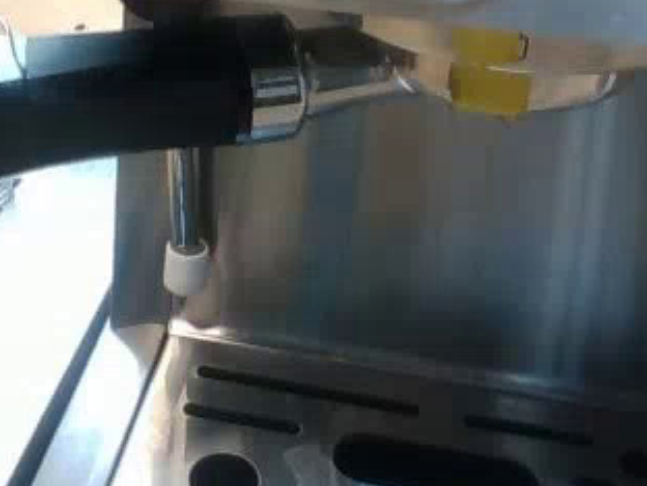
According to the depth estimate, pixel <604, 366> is 38 cm from the camera.
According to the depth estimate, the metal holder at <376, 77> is 26 cm from the camera.
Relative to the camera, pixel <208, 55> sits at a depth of 25 cm.
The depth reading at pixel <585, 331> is 37 cm.
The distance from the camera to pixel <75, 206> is 45 cm.
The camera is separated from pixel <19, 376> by 38 cm.
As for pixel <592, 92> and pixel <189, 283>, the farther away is pixel <189, 283>.
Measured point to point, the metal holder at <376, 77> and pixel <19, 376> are 17 cm apart.
